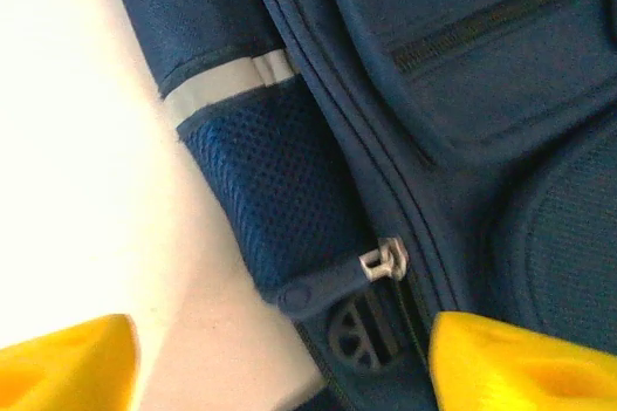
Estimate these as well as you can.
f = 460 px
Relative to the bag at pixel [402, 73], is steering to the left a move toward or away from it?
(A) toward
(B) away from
(B) away from
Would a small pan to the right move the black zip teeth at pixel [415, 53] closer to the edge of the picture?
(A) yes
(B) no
(B) no
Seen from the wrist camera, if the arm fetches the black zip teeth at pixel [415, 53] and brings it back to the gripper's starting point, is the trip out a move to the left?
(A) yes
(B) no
(B) no
